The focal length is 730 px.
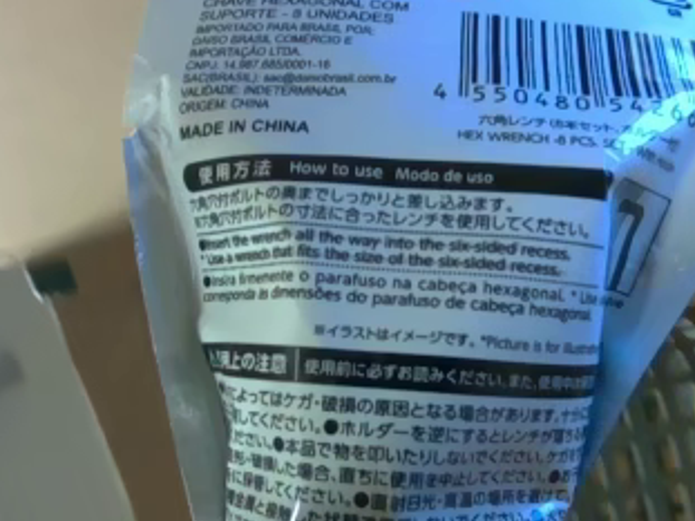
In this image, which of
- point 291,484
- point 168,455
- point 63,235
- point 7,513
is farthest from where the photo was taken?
point 7,513

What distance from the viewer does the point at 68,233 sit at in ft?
2.982

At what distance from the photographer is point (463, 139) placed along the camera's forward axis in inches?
3.10

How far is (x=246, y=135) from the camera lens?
81mm

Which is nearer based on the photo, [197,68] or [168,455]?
[197,68]

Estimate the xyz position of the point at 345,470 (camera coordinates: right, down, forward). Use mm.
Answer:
(0, 22, 75)

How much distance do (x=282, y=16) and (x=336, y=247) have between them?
0.029 metres

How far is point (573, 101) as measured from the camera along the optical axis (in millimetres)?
80

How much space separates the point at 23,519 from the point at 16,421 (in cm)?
33.1

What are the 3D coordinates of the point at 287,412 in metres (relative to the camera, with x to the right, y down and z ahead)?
(-0.006, 0.016, 0.076)

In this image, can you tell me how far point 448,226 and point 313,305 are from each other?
0.054 ft

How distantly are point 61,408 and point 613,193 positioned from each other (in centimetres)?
271.0

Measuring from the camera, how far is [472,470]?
7.5 cm

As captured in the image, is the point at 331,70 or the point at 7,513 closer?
the point at 331,70

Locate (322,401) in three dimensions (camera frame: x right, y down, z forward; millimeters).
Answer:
(-2, 15, 75)

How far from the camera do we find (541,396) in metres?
0.077

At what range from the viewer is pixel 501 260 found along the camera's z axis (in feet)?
0.249

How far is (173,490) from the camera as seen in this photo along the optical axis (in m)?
0.998

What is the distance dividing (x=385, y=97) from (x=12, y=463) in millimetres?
2727

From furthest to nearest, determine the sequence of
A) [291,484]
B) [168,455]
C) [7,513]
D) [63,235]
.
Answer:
[7,513] → [168,455] → [63,235] → [291,484]

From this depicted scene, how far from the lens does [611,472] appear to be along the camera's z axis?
16.85 inches

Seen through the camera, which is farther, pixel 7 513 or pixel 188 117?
pixel 7 513

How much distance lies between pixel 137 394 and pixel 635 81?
97.5cm
